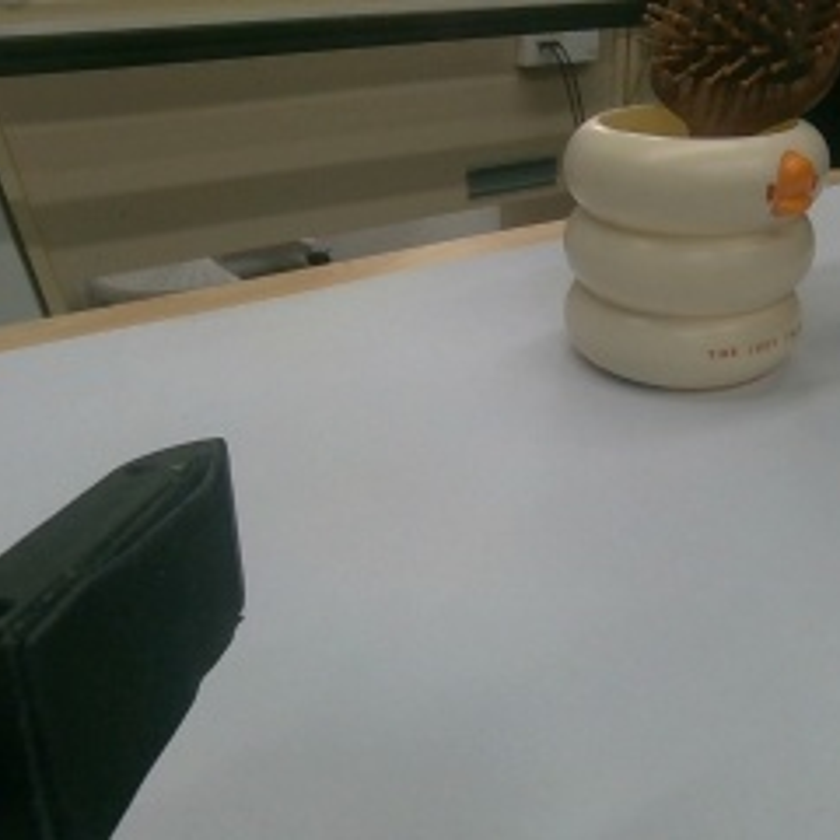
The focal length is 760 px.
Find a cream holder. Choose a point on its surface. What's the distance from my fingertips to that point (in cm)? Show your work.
Where the fingertips would meet: at (585, 463), depth ≈ 11.2 cm
Cream holder: at (687, 229), depth ≈ 27.2 cm
Forward = object depth - fingertip depth = 27.2 - 11.2 = 16.0 cm
Right of the fingertips ≈ 5.2 cm
Down from the fingertips ≈ -7.4 cm
Total distance = √(forward² + right² + down²) = √(16.0² + 5.2² + (-7.4)²) = 18.4 cm
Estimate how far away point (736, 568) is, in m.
0.218
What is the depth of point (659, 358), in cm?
29.7
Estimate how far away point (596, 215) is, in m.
0.291
